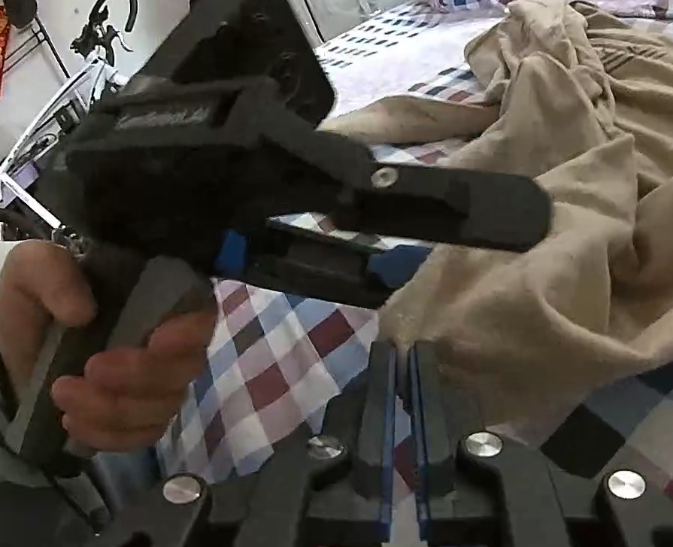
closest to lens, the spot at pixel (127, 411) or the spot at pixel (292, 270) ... The spot at pixel (127, 411).
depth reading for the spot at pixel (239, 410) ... 0.261 m.
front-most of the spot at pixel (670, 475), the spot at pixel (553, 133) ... The spot at pixel (670, 475).
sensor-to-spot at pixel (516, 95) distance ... 0.213 m.
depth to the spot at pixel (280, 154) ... 0.103 m.
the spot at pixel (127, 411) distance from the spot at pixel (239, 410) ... 0.112 m.
